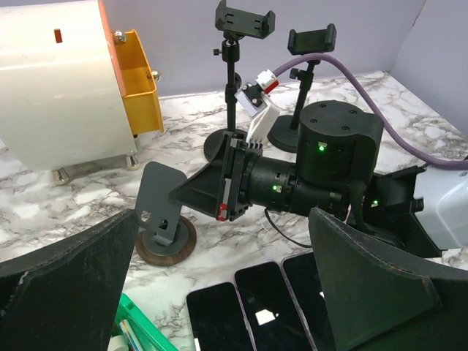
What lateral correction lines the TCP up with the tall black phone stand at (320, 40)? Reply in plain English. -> The arm's lateral step to align the jaws with the tall black phone stand at (320, 40) is 0.14 meters to the right.
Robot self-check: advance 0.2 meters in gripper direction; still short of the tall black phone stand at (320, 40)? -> Yes.
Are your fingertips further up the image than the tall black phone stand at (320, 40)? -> No.
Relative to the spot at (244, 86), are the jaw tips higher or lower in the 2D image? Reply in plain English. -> In the 2D image, the jaw tips appear lower than the spot at (244, 86).
